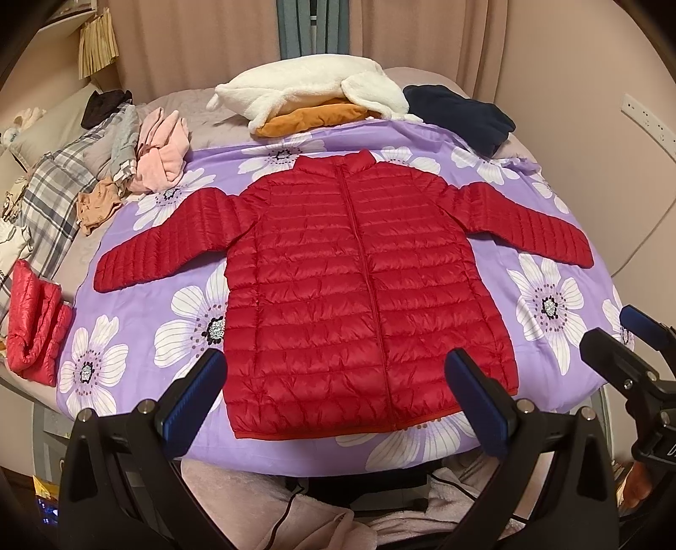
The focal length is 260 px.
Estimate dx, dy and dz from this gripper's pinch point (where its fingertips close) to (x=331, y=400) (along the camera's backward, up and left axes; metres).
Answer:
(-0.147, -0.109, 0.008)

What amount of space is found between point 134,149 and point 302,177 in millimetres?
531

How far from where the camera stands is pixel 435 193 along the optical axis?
1.609 feet

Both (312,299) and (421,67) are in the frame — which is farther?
(421,67)

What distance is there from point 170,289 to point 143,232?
18.9 cm

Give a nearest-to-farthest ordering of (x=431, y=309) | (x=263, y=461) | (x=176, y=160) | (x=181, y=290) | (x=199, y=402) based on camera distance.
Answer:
1. (x=199, y=402)
2. (x=263, y=461)
3. (x=431, y=309)
4. (x=181, y=290)
5. (x=176, y=160)

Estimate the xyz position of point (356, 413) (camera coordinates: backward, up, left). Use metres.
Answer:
(-0.270, -0.158, -0.022)

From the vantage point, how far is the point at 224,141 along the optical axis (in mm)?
629

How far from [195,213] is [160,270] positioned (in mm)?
129

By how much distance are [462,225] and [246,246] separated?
1.270 ft

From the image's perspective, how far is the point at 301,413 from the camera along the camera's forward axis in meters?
0.27

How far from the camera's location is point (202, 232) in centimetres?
39.9

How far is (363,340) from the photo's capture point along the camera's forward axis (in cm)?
31.1

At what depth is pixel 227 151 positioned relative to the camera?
2.074 feet

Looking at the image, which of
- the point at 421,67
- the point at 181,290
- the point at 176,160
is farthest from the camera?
the point at 421,67

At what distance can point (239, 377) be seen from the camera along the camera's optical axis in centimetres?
29.4

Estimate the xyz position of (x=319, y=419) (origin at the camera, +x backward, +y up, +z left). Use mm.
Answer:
(-268, -166, 21)

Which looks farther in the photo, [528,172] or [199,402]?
[528,172]

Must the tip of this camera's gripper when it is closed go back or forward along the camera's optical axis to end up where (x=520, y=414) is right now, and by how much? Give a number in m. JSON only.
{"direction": "back", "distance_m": 0.072}

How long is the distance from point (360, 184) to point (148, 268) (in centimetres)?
46.6

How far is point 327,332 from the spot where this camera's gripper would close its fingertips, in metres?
0.20

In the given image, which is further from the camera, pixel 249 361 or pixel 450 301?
pixel 450 301

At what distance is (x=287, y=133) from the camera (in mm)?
600

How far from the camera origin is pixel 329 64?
1.816ft

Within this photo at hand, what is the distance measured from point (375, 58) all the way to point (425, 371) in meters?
1.48

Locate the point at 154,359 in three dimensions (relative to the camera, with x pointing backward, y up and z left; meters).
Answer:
(-0.317, -0.130, 0.289)

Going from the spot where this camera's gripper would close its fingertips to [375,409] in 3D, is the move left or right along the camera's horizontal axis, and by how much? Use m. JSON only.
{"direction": "right", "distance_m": 0.044}
